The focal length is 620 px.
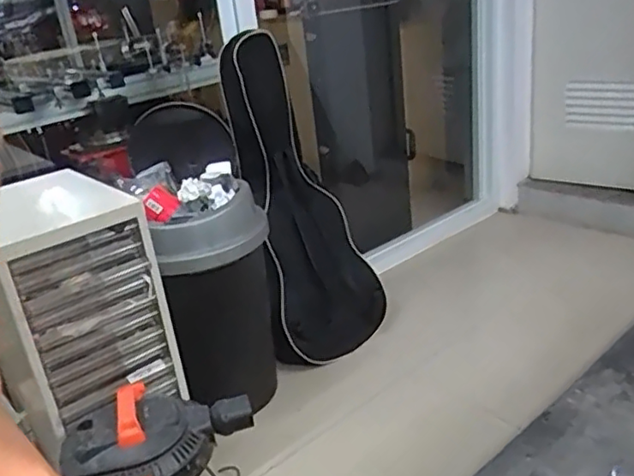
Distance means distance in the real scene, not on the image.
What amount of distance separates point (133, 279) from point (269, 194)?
685mm

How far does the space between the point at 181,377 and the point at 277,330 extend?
0.482 m

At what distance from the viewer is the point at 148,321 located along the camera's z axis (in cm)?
128.9

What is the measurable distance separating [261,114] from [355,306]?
2.148 feet

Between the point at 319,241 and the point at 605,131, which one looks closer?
the point at 319,241

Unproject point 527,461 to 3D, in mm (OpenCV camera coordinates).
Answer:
(137, 145, 401)

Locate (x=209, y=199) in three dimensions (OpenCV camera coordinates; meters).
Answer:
(-0.267, -0.095, 1.529)

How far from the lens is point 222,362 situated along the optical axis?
1478mm

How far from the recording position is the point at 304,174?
6.462 feet

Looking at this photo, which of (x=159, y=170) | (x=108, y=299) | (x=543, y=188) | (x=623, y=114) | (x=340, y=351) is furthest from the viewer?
(x=543, y=188)

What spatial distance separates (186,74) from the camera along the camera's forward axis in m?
2.087

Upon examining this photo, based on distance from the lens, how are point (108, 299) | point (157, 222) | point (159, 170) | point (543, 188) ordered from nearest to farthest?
point (108, 299) < point (157, 222) < point (159, 170) < point (543, 188)

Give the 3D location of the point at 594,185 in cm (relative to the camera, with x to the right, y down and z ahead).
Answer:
(113.2, -21.5, 251.4)

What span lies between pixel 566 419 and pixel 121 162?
1657 mm

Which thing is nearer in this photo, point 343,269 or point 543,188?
point 343,269

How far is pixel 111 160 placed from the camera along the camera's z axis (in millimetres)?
1876

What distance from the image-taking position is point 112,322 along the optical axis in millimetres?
1247

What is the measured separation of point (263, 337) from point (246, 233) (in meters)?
0.290

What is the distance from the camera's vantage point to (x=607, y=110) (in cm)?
232.9

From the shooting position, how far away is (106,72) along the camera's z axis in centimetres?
178.3

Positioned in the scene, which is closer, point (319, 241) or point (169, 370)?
point (169, 370)

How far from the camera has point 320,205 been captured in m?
1.945

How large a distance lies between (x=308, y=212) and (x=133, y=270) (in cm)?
76.9
